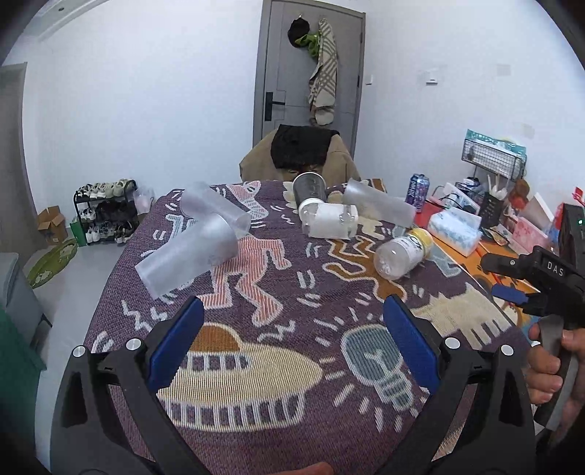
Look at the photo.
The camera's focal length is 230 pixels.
Query: Report the depth value at the long frosted cup at (380,206). Use a full sentence.
Result: The long frosted cup at (380,206) is at a depth of 0.534 m.
Query: Determine whether the dark metal cup at (310,188) is positioned at a distance of less than 0.22 m from the camera.
Result: no
Query: Depth-wise, the patterned purple cloth at (278,365) or the shoe rack at (104,212): which comes first? Use a full sentence.
Result: Between the patterned purple cloth at (278,365) and the shoe rack at (104,212), the one that comes first in depth is the patterned purple cloth.
Query: Please tell me the depth of the large frosted cup at (188,261) as seen from the camera. Use a full sentence.
Result: The photo places the large frosted cup at (188,261) at a depth of 0.301 m.
Query: Could you estimate how far the yellow-labelled cup at (402,252) is from the camera? Use a full sentence.
Result: Along the camera's viewing axis, the yellow-labelled cup at (402,252) is 0.332 m out.
